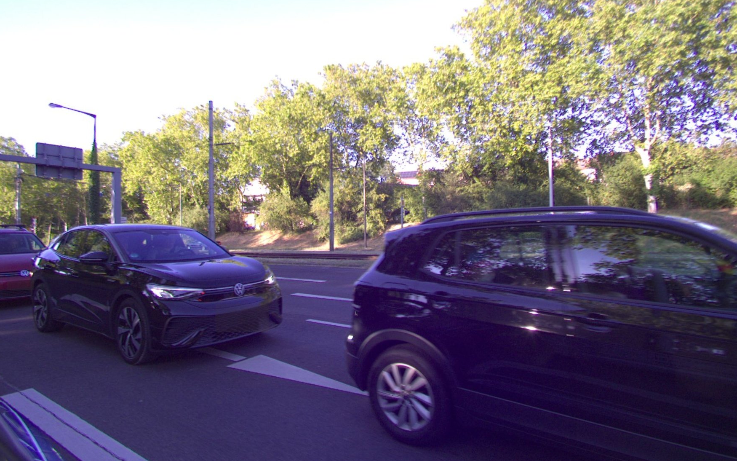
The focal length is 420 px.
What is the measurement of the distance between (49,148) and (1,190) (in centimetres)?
6534

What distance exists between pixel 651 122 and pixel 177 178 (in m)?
60.3

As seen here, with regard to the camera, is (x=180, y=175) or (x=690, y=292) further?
(x=180, y=175)

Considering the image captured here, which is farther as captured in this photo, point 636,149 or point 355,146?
point 355,146

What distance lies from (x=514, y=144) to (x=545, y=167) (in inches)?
379

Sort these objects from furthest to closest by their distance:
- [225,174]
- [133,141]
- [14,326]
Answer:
[133,141] → [225,174] → [14,326]

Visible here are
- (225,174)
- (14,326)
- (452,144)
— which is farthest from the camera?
(225,174)

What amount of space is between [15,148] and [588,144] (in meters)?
93.1

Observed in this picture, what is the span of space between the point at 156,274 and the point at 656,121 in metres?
43.2

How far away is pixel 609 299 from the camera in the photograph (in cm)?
287

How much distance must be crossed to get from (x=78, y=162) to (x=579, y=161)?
4131cm

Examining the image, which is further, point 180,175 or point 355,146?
point 180,175

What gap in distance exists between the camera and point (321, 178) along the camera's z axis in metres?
58.2

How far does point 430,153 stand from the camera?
4778 cm

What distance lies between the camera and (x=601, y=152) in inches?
1808

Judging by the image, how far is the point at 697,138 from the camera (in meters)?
34.6

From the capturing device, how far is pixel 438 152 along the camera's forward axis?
164 feet

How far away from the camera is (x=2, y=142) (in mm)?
77879

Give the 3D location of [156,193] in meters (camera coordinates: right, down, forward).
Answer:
(-36.39, -6.16, 71.50)

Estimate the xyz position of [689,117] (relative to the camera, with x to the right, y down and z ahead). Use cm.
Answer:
(2783, -950, 3677)

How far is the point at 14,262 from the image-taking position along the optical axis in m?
8.73

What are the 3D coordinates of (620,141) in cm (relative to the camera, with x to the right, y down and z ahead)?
(2328, -798, 3910)

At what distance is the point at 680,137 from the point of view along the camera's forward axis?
35.0 m
